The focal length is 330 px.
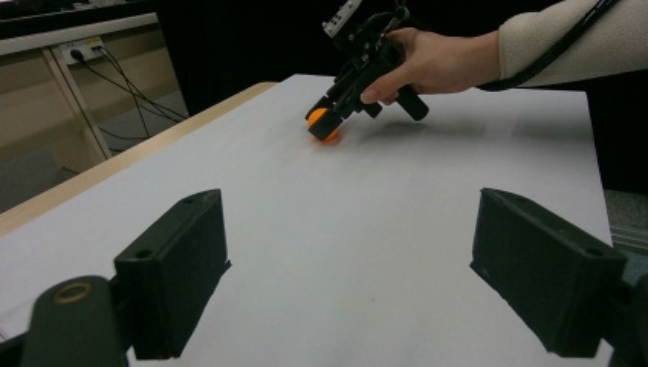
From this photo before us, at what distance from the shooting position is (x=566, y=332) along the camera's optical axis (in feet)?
0.230

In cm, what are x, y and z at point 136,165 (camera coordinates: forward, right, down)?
(42.8, -24.3, -2.3)

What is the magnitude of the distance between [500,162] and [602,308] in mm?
341

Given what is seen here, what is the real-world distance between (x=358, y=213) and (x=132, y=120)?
1.555m

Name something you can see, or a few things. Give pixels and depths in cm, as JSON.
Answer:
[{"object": "ball", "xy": [318, 116], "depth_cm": 42.3}]

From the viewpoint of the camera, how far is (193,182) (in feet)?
1.253

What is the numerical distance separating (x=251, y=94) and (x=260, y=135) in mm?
244

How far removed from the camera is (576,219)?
0.286m

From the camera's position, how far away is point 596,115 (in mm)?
744

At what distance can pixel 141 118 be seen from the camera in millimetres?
1548

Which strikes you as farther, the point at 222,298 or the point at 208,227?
the point at 222,298

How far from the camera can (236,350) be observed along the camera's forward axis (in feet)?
0.689

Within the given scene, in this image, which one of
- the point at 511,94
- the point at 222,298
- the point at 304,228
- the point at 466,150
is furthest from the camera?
the point at 511,94

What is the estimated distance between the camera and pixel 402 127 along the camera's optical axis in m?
0.467

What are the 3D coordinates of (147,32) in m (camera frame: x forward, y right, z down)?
(1.453, -0.780, -0.666)

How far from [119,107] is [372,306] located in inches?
63.81

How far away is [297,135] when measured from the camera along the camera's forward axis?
468mm

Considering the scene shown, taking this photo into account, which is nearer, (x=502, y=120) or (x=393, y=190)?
(x=393, y=190)
